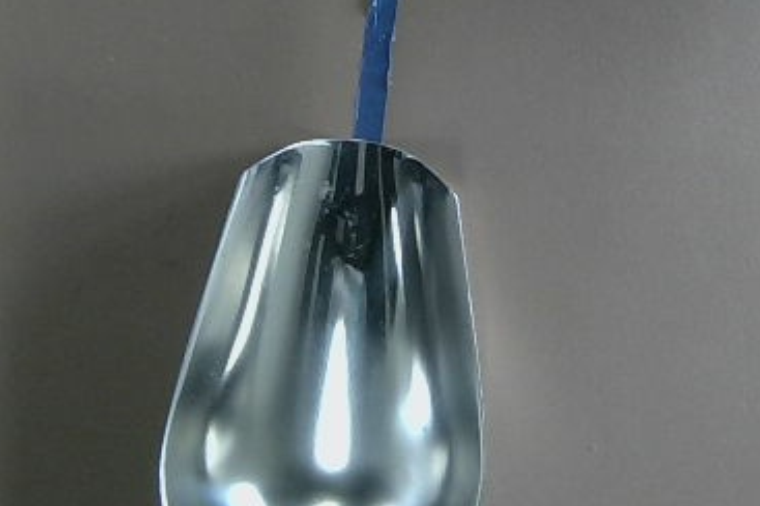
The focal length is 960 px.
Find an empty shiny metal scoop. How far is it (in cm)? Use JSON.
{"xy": [324, 436], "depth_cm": 30.7}
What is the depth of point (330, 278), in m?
0.31
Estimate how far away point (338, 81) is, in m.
0.33
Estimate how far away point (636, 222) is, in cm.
32.8
